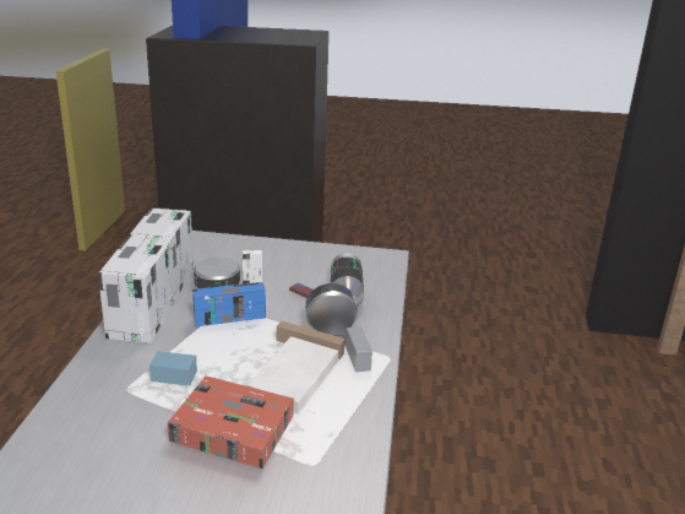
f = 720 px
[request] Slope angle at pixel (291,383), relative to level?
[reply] 0 deg.
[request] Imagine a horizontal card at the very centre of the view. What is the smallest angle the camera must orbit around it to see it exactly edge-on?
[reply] 28 deg.
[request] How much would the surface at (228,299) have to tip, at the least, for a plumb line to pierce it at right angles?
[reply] 89 deg.
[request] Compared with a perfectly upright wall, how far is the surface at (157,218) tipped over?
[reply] 90 deg.
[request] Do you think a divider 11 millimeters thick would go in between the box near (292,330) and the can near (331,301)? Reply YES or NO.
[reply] YES.
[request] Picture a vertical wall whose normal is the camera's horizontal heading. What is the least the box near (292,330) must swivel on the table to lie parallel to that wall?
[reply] 23 deg.
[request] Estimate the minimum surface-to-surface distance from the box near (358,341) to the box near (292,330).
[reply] 6 millimeters.
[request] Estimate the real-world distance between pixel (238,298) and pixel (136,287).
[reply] 174 millimeters.
